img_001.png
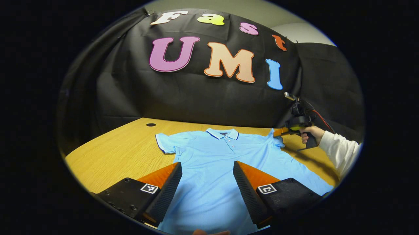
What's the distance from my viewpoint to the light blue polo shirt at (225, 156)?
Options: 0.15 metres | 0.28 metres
0.28 metres
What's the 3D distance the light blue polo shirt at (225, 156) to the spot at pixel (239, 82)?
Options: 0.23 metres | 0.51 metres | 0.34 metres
0.51 metres
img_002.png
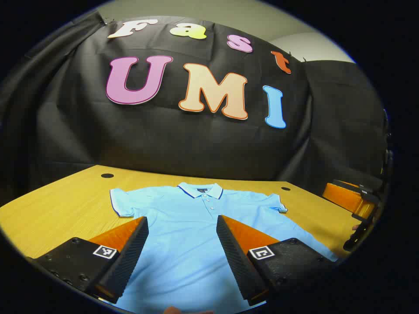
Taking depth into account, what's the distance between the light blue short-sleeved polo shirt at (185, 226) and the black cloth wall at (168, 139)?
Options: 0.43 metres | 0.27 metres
0.43 metres
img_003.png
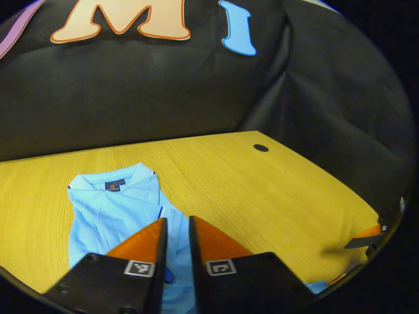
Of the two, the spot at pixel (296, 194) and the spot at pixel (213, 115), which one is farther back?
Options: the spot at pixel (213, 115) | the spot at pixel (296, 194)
the spot at pixel (213, 115)
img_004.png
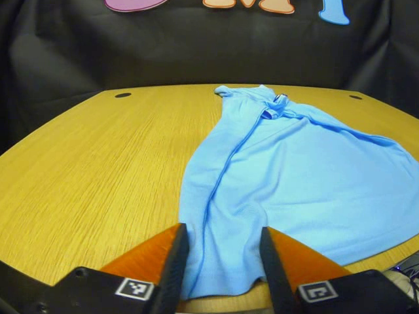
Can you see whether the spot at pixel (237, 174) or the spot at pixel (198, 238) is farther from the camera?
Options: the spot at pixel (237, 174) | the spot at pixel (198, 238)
the spot at pixel (237, 174)
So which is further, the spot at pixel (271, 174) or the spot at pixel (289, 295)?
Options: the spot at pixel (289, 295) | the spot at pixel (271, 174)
the spot at pixel (271, 174)
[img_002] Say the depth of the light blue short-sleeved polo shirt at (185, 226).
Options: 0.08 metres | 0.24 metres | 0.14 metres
0.24 metres
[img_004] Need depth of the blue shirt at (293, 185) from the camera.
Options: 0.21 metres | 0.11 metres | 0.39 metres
0.21 metres
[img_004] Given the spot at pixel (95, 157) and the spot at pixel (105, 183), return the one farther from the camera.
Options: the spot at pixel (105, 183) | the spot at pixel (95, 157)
the spot at pixel (95, 157)
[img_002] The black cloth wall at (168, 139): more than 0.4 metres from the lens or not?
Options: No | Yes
Yes
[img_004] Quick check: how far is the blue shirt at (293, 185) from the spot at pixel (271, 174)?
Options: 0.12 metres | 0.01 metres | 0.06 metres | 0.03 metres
0.03 metres
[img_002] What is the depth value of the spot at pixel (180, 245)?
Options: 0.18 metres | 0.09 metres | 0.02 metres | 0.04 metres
0.18 metres
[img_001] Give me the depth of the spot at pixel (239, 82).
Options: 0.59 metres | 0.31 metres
0.59 metres
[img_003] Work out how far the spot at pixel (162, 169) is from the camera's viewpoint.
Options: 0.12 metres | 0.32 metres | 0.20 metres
0.32 metres
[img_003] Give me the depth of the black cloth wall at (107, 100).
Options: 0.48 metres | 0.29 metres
0.29 metres
